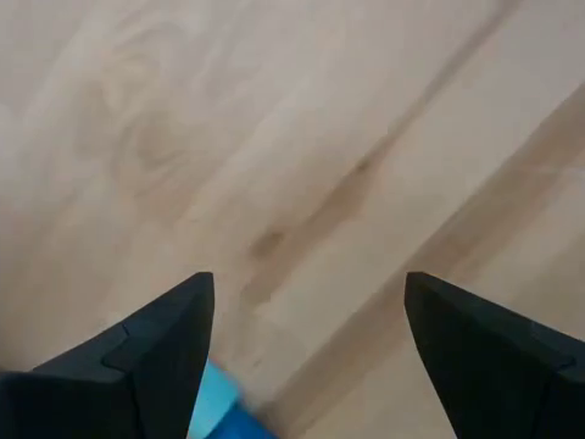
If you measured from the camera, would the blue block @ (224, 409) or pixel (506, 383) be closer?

Pixel (506, 383)

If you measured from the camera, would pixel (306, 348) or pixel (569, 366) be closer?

Pixel (569, 366)

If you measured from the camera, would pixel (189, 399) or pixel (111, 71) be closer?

Pixel (189, 399)

